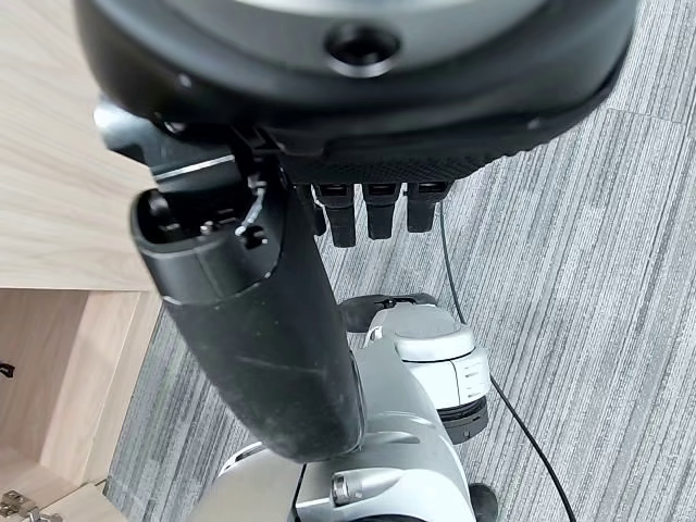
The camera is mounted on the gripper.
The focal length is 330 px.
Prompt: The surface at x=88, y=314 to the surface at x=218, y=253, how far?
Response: Roughly 746mm.

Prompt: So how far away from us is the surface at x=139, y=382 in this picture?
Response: Roughly 677mm.

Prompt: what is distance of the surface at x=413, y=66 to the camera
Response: Roughly 42mm.

